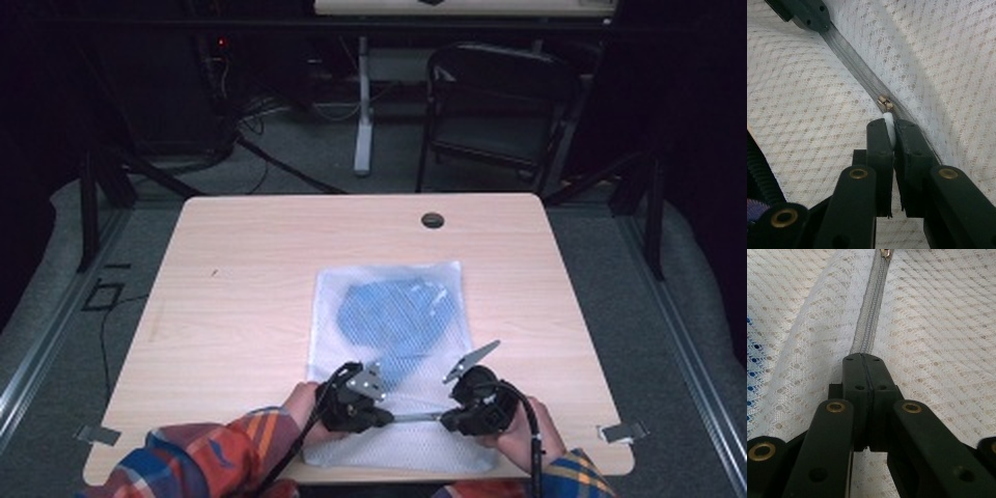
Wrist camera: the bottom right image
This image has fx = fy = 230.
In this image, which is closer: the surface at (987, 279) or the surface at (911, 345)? the surface at (911, 345)
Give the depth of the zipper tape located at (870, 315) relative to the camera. 118 mm
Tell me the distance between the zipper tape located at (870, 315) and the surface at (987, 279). 81 mm
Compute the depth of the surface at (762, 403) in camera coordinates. 93 mm
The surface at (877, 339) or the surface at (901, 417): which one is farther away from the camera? the surface at (877, 339)
